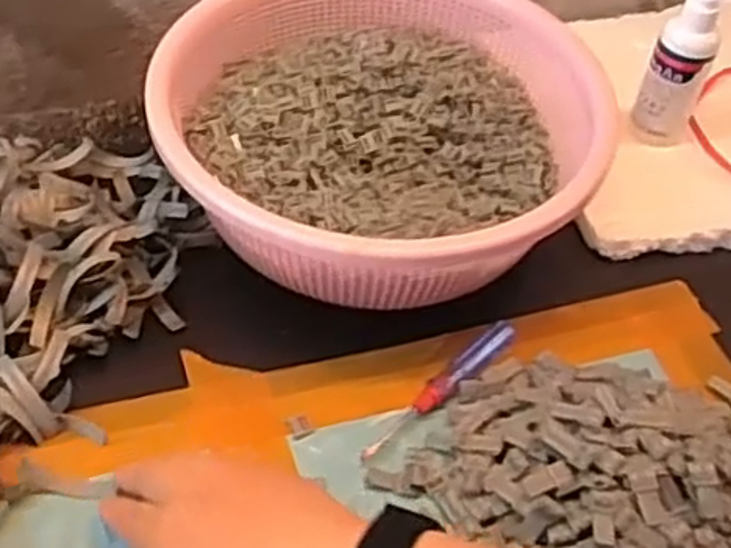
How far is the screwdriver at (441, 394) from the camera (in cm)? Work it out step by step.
Opposite edges: (362, 458), (512, 326)
Real size across the view ≈ 11.0 cm
Apparent size = sqrt((512 - 362)^2 + (458 - 326)^2) = 200 px
Focal length ≈ 940 px
Depth = focal length * real size / apparent size = 940 * 11.0 / 200 = 51.7 cm
